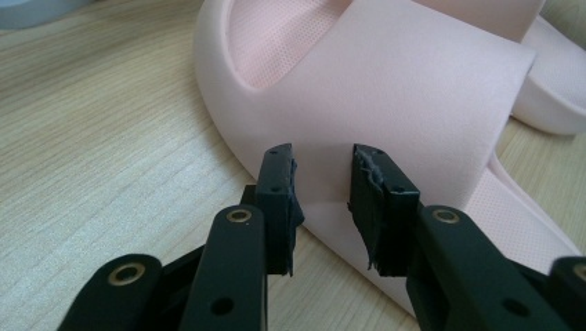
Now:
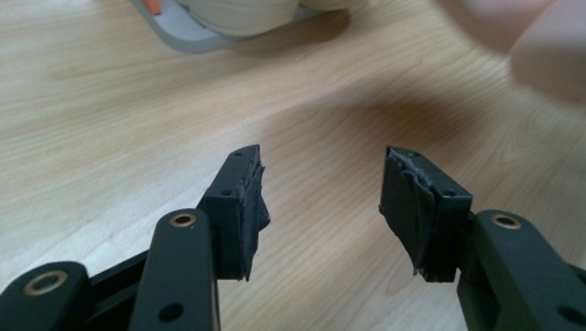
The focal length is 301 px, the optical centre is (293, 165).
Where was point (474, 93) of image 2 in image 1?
hidden
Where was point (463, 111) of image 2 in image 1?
hidden
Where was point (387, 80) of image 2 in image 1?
hidden
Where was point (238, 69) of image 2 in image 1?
[108, 46]
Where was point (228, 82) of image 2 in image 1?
[92, 70]
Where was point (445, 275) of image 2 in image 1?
on the gripper
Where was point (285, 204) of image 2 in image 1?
hidden
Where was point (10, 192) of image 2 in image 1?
out of view
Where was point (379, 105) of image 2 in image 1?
hidden
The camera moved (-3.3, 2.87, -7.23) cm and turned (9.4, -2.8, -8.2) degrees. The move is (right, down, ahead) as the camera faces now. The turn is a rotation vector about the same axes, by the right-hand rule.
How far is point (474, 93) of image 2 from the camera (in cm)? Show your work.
Same point in image 1: hidden, so can't triangulate
Depth by eye ≈ 32.4 cm
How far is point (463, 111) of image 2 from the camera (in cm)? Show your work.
Same point in image 1: hidden, so can't triangulate
Depth by eye ≈ 30.3 cm
